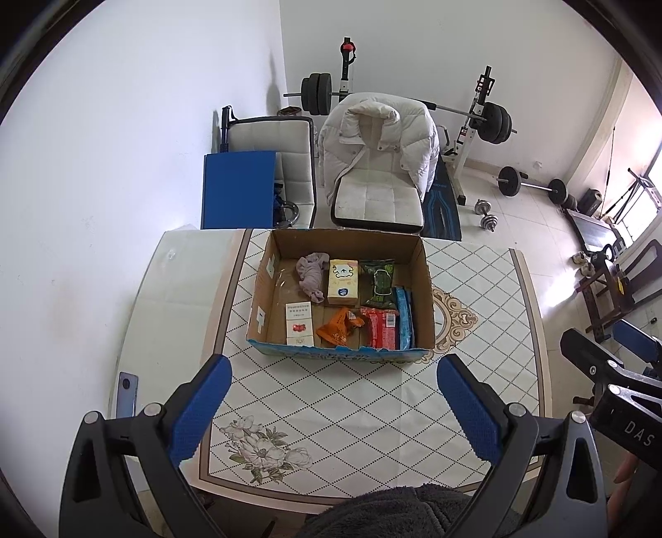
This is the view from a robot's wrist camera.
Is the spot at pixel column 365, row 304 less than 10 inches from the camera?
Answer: no
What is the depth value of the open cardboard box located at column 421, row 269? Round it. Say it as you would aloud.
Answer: twenty inches
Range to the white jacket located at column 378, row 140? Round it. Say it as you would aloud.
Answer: forty-four inches
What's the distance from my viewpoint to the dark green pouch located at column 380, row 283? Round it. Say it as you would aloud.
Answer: twenty-one inches
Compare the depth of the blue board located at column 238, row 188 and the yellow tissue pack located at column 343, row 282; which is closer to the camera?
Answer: the yellow tissue pack
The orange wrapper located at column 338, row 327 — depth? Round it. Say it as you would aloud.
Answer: nineteen inches
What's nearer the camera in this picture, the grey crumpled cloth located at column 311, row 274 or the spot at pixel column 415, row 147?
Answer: the grey crumpled cloth located at column 311, row 274
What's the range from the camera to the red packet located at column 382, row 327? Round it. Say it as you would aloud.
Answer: twenty inches
